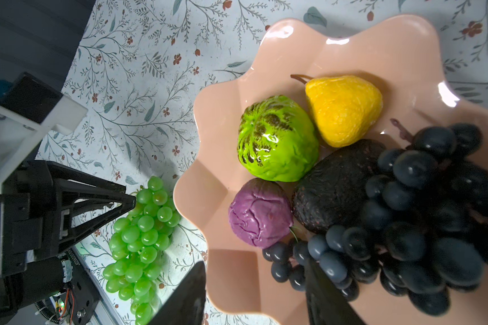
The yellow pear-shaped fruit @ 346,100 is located 4.9 in from the end effector's fingertips.
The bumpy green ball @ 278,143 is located 3.2 in from the end effector's fingertips.
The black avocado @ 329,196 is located 3.2 in from the end effector's fingertips.
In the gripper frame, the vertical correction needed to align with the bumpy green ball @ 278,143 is 1.5 in up.
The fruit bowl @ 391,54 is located 6.7 in from the end effector's fingertips.
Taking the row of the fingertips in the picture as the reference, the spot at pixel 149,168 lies above it.
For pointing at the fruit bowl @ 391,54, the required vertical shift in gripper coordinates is up.
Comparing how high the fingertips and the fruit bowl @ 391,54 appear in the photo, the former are lower.
